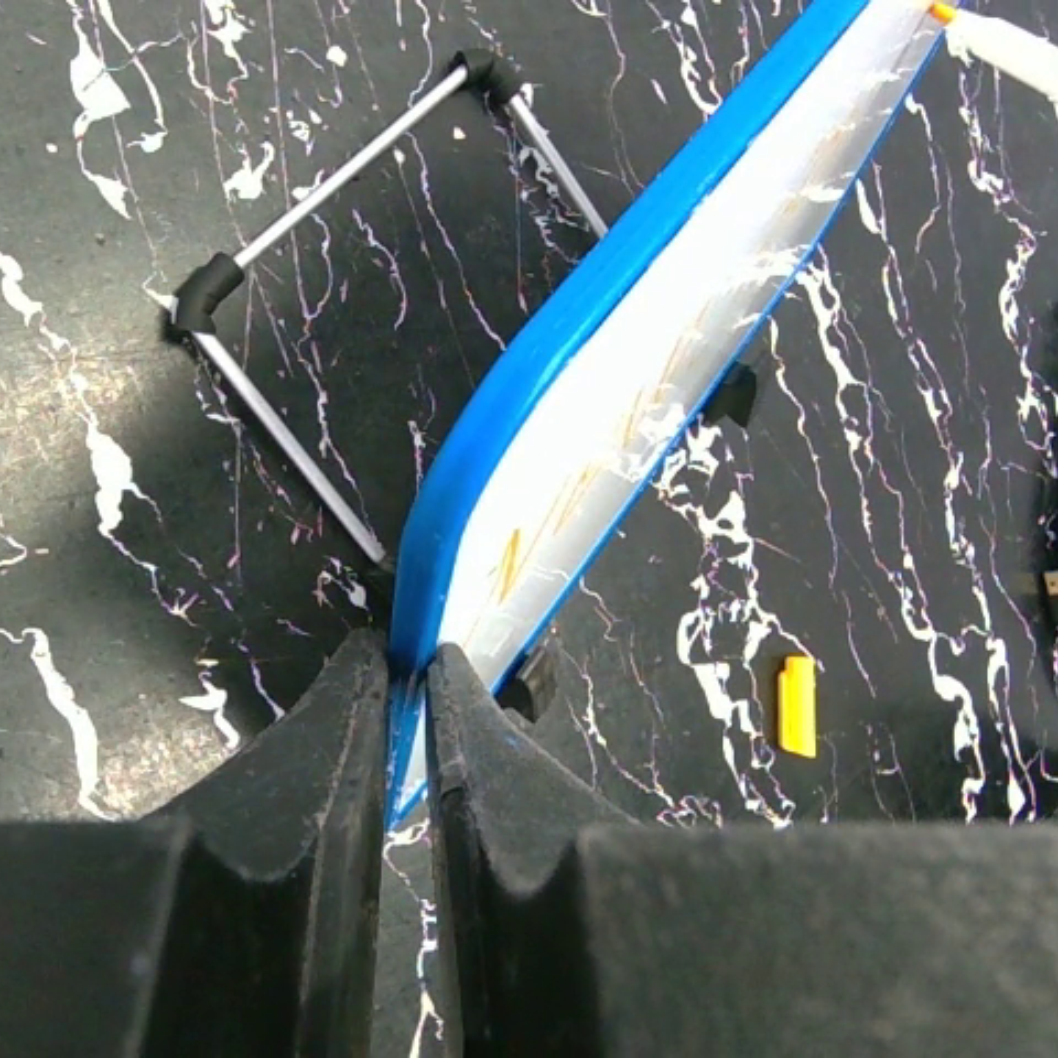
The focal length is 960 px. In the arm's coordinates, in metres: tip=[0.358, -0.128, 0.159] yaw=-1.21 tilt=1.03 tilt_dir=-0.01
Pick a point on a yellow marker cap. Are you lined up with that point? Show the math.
Yellow marker cap: at (796, 732)
Going straight down, the gripper lands at: (151, 621)
Error right in the picture: about 0.268 m
Error up in the picture: about -0.051 m
Picture right, in the arm's axes = (cos(yaw), sin(yaw)) = (cos(-1.21), sin(-1.21)) = (0.353, -0.936)
Picture up, in the arm's axes = (-sin(yaw), cos(yaw)) = (0.936, 0.353)
Move = error right * picture right + error up * picture up = 0.268 * (0.353, -0.936) + (-0.051) * (0.936, 0.353) = (0.047, -0.269) m
Target = tip + move = (0.358, -0.128) + (0.047, -0.269) = (0.405, -0.397) m
Length of the move = sqrt(0.047^2 + (-0.269)^2) = 0.273 m
Lined up (within 0.02 m)? 0.273 >= 0.02, so no
